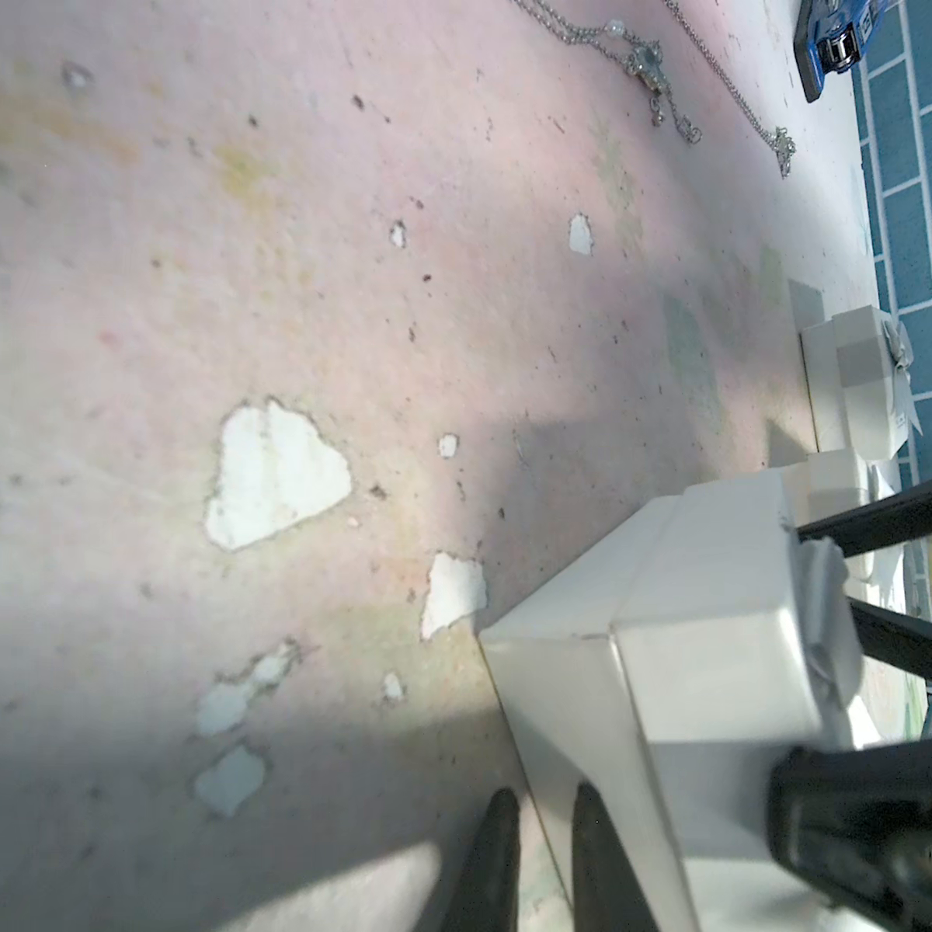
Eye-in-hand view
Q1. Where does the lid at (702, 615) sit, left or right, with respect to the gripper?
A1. Right.

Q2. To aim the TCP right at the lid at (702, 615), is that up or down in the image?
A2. Up, in its own frame.

